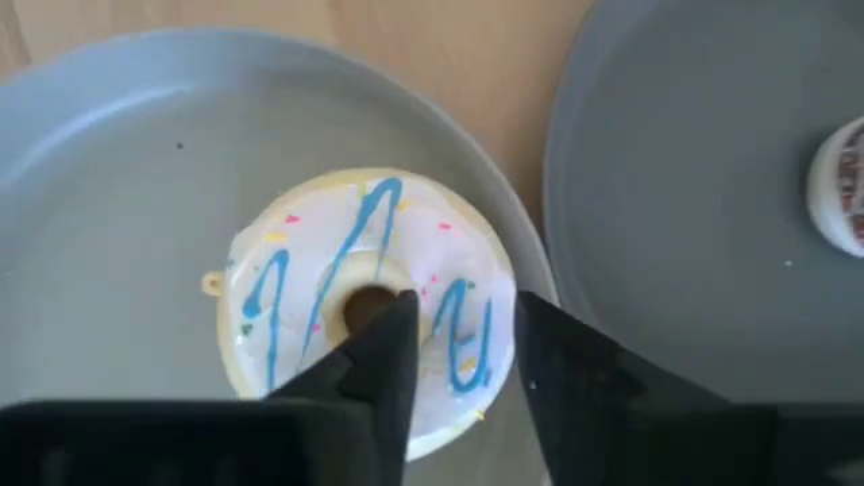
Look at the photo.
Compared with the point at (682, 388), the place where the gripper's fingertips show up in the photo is higher.
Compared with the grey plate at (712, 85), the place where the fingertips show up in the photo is lower.
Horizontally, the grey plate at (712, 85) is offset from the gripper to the right.
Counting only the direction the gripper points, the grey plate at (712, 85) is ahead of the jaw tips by 6 cm.
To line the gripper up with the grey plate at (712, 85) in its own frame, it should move 8 cm right and 5 cm up.
